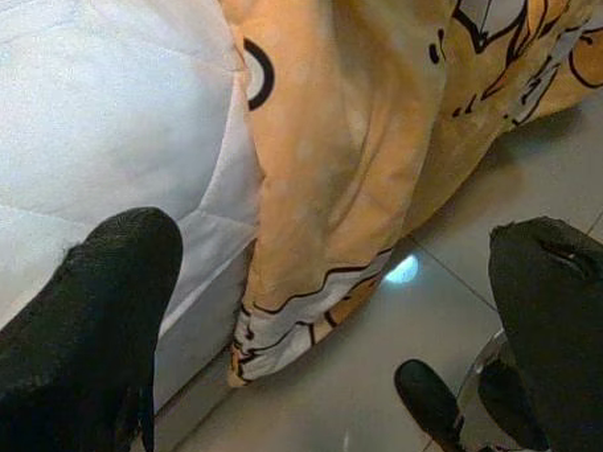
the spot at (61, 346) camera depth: 2.4 inches.
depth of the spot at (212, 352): 18.4 inches.
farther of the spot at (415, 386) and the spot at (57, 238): The spot at (415, 386).
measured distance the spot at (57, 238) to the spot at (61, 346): 8.3 inches.
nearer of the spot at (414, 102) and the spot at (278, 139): The spot at (278, 139).
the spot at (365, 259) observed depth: 17.4 inches.
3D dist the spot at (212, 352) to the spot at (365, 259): 6.1 inches.
